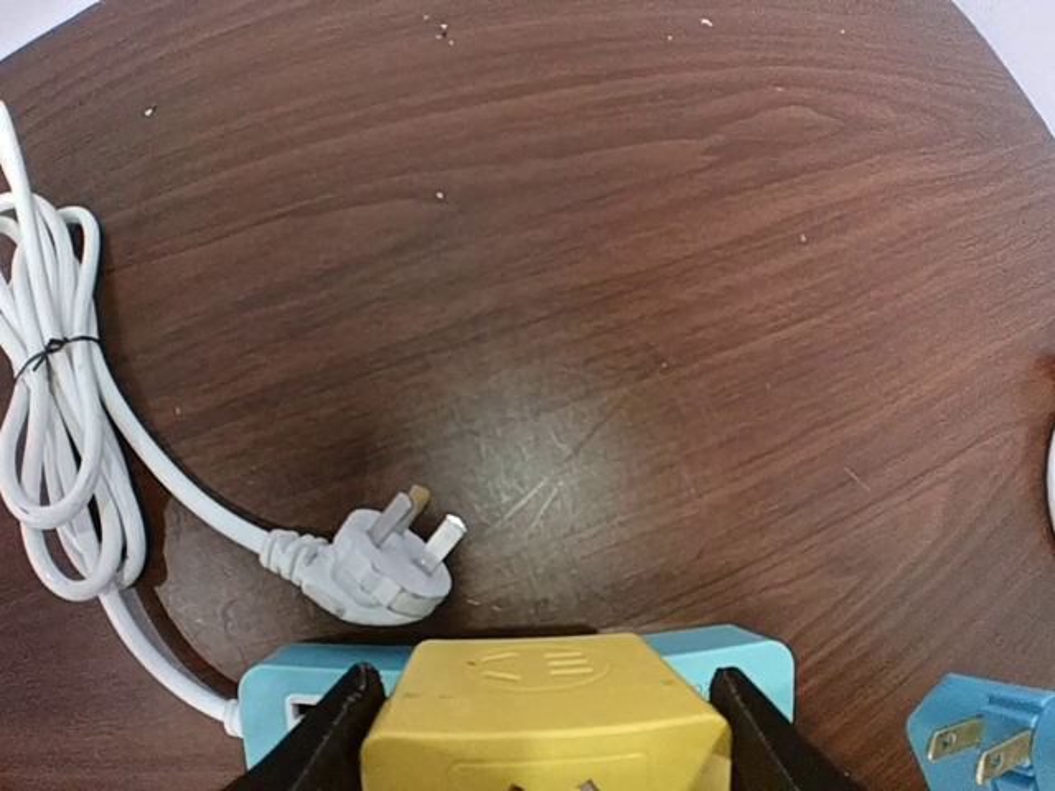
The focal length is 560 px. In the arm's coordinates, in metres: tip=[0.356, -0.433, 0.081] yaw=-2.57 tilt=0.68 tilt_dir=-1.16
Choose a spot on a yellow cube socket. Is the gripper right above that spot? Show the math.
Yellow cube socket: at (539, 712)
Where the gripper would land: (547, 699)
Gap right in the image ≈ -0.003 m
Gap up in the image ≈ 0.002 m
Image right, in the arm's axes = (cos(yaw), sin(yaw)) = (cos(-2.57), sin(-2.57)) = (-0.841, -0.541)
Image up, in the arm's axes = (-sin(yaw), cos(yaw)) = (0.541, -0.841)
Move = gap right × image right + gap up × image up = -0.003 × (-0.841, -0.541) + 0.002 × (0.541, -0.841) = (0.004, 0.000) m
Target = tip + move = (0.356, -0.433) + (0.004, 0.000) = (0.360, -0.433) m
Distance to move = √(0.004² + 0.000²) = 0.004 m
Lined up (within 0.02 m)? 0.004 < 0.02, so yes
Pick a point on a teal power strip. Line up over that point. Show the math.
Teal power strip: at (287, 683)
Where the gripper would land: (547, 699)
Gap right in the image ≈ -0.064 m
Gap up in the image ≈ -0.010 m, ignoring height (the point only appears above the landing spot because of the viewpoint)
Image right, in the arm's axes = (cos(yaw), sin(yaw)) = (cos(-2.57), sin(-2.57)) = (-0.841, -0.541)
Image up, in the arm's axes = (-sin(yaw), cos(yaw)) = (0.541, -0.841)
Move = gap right × image right + gap up × image up = -0.064 × (-0.841, -0.541) + (-0.010) × (0.541, -0.841) = (0.048, 0.043) m
Target = tip + move = (0.356, -0.433) + (0.048, 0.043) = (0.404, -0.390) m
Distance to move = √(0.048² + 0.043²) = 0.064 m
Lined up before moving (within 0.02 m)? 0.064 ≥ 0.02, so no
